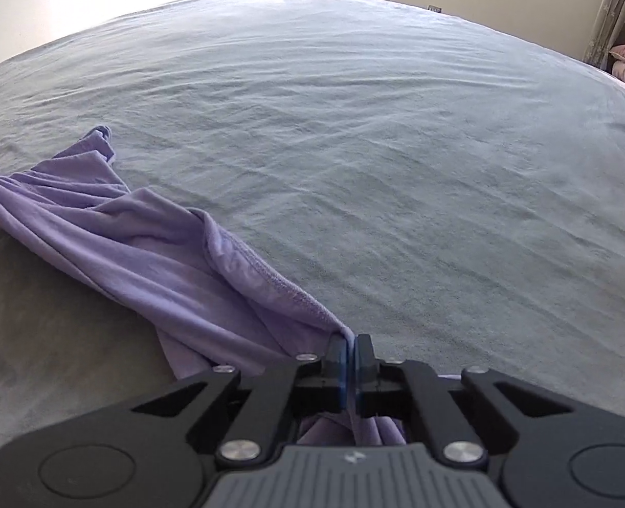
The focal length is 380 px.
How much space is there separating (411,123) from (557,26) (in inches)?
82.36

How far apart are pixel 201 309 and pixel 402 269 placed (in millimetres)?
142

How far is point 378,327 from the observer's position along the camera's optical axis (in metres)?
0.23

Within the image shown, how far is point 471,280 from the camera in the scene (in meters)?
0.26

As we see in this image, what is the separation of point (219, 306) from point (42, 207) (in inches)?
6.85

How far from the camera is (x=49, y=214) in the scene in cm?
22.8

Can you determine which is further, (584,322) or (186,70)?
(186,70)

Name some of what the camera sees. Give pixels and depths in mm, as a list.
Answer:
- lilac garment (144, 247): 224 mm
- grey bed (400, 139): 393 mm

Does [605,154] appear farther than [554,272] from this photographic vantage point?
Yes

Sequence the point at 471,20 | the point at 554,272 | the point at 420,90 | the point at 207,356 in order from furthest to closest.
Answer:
the point at 471,20, the point at 420,90, the point at 554,272, the point at 207,356

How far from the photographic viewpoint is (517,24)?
1.74 metres

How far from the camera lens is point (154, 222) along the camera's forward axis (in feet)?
0.74

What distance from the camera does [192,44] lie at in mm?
660

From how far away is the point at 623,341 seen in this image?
0.706ft

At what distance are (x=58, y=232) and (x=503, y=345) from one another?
12.17 inches

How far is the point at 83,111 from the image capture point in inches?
17.41

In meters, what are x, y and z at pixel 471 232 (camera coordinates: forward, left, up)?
(0.297, -0.131, 0.018)

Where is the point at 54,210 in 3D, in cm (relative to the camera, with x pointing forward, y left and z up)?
(23.6, 19.5, 3.1)
